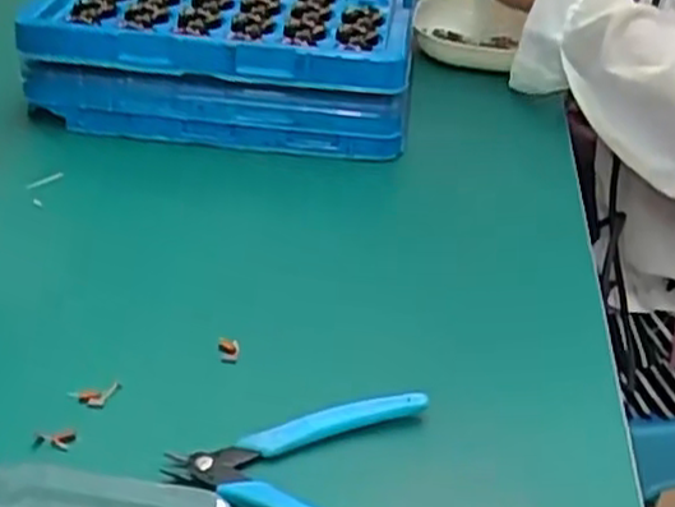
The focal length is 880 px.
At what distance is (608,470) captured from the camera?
866 millimetres

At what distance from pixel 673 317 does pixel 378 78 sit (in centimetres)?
33.6

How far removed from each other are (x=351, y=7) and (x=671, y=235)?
0.308 meters

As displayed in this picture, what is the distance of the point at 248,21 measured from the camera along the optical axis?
66.5cm

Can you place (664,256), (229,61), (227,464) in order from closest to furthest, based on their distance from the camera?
1. (227,464)
2. (229,61)
3. (664,256)

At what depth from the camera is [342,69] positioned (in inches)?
23.61

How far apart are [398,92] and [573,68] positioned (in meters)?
0.133

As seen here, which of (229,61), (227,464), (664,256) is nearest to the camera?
(227,464)

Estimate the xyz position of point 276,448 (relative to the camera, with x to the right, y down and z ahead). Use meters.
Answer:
(-0.027, 0.088, 0.396)

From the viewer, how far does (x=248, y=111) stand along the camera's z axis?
2.040 ft

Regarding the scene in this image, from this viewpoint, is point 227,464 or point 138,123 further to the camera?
point 138,123

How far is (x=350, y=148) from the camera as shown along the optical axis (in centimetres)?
61.9

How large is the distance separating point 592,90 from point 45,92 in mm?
396

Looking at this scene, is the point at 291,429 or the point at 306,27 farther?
the point at 306,27

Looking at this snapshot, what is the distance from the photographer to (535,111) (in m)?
0.735

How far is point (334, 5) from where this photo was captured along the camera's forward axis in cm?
70.9

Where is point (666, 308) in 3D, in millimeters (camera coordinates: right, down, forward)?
(274, 46, 727)

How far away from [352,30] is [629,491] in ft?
1.786

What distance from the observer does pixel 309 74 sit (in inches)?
23.63

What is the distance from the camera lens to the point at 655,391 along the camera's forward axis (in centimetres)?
77.5

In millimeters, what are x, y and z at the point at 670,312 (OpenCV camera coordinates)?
(278, 49, 728)

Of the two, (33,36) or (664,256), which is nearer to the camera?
(33,36)
